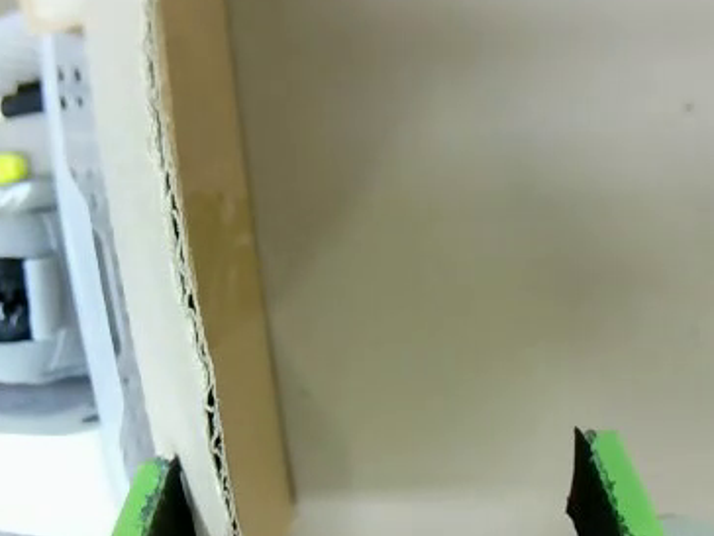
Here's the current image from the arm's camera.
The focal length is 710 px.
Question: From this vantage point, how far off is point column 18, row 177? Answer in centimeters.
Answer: 31.1

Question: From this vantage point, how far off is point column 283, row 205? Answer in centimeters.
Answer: 29.8

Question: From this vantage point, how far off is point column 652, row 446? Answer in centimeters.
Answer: 27.7

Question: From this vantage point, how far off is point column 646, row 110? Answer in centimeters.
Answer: 25.4

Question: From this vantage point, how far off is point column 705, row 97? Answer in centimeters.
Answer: 24.7

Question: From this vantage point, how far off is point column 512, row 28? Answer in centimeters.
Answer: 26.1

